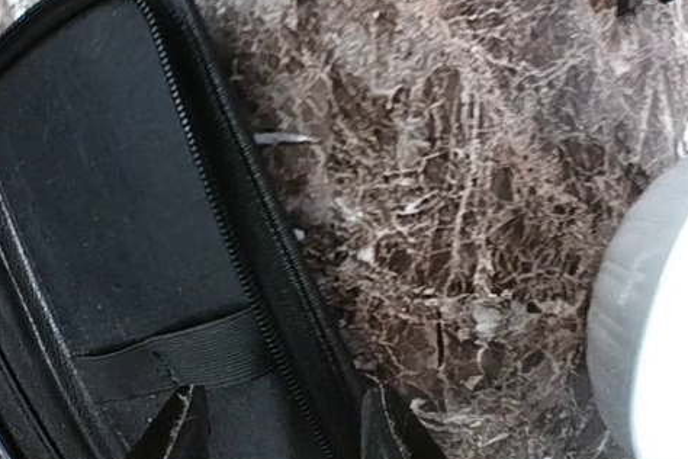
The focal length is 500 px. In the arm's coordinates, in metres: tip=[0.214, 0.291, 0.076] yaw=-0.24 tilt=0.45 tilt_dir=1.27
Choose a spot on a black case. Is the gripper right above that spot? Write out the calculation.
Black case: pixel (102, 205)
Going straight down, the gripper lands at: (280, 314)
Gap right in the image ≈ -0.051 m
Gap up in the image ≈ 0.038 m
Image right, in the arm's axes = (cos(yaw), sin(yaw)) = (cos(-0.24), sin(-0.24)) = (0.971, -0.238)
Image up, in the arm's axes = (-sin(yaw), cos(yaw)) = (0.238, 0.971)
Move = gap right · image right + gap up · image up = -0.051 · (0.971, -0.238) + 0.038 · (0.238, 0.971) = (-0.040, 0.049) m
Target = tip + move = (0.214, 0.291) + (-0.040, 0.049) = (0.174, 0.340) m
Distance to move = √((-0.040)² + 0.049²) = 0.063 m
Lined up (within 0.02 m)? 0.063 ≥ 0.02, so no
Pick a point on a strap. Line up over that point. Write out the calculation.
Strap: pixel (218, 359)
Going straight down, the gripper lands at: (280, 314)
Gap right in the image ≈ -0.017 m
Gap up in the image ≈ -0.004 m
Image right, in the arm's axes = (cos(yaw), sin(yaw)) = (cos(-0.24), sin(-0.24)) = (0.971, -0.238)
Image up, in the arm's axes = (-sin(yaw), cos(yaw)) = (0.238, 0.971)
Move = gap right · image right + gap up · image up = -0.017 · (0.971, -0.238) + (-0.004) · (0.238, 0.971) = (-0.017, 0.000) m
Target = tip + move = (0.214, 0.291) + (-0.017, 0.000) = (0.197, 0.291) m
Distance to move = √((-0.017)² + 0.000²) = 0.017 m
Lined up before the move (within 0.02 m)? 0.017 < 0.02, so yes
